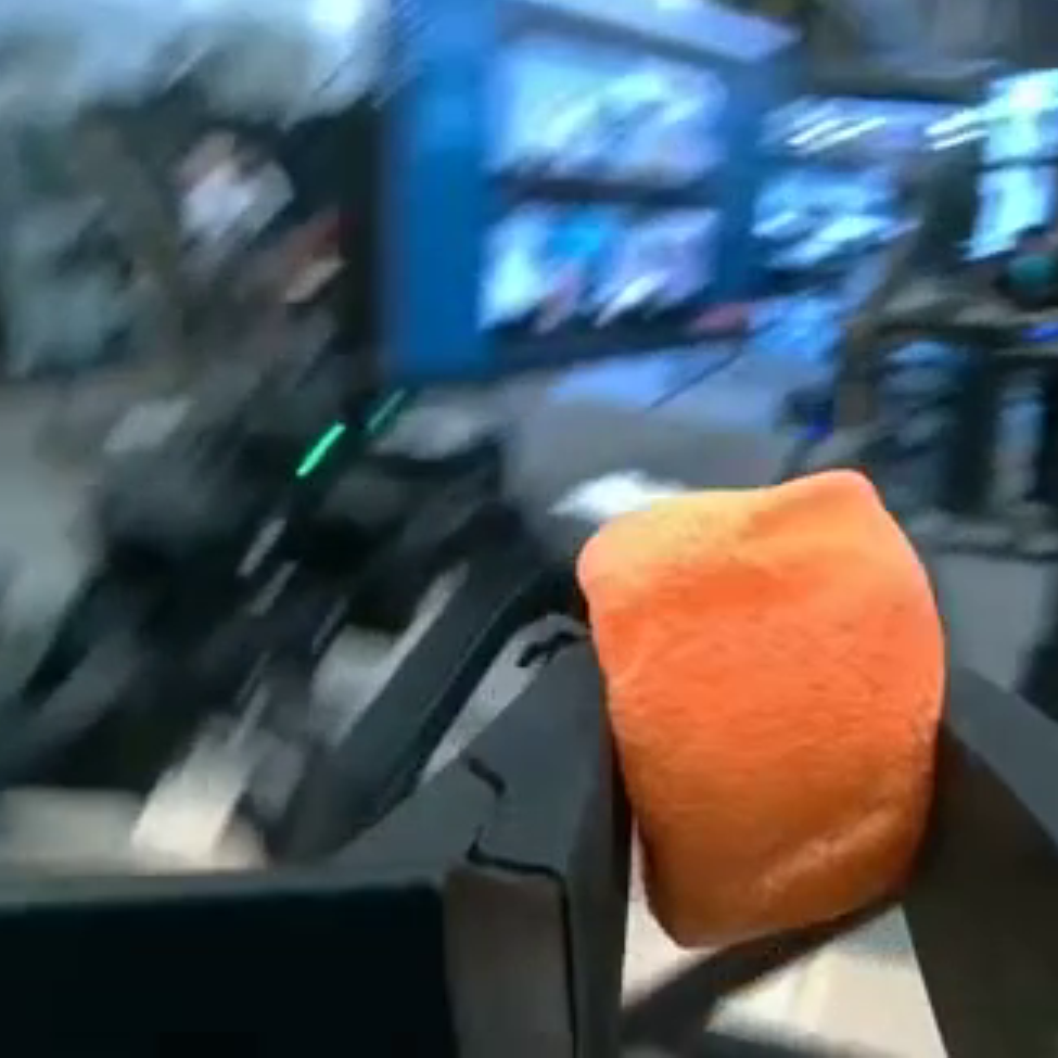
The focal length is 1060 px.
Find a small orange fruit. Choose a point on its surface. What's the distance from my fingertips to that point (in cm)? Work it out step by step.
Where the fingertips would meet: at (757, 667), depth: about 11.0 cm
Small orange fruit: at (769, 695), depth: about 8.7 cm
Forward = object depth - fingertip depth = 8.7 - 11.0 = -2.3 cm
Right of the fingertips: about -0.1 cm
Down from the fingertips: about -0.2 cm
Straight-line distance = sqrt(forward^2 + right^2 + down^2) = sqrt((-2.3)^2 + (-0.1)^2 + (-0.2)^2) = 2.3 cm
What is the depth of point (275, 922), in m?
0.035
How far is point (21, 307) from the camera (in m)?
4.738
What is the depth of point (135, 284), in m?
4.685
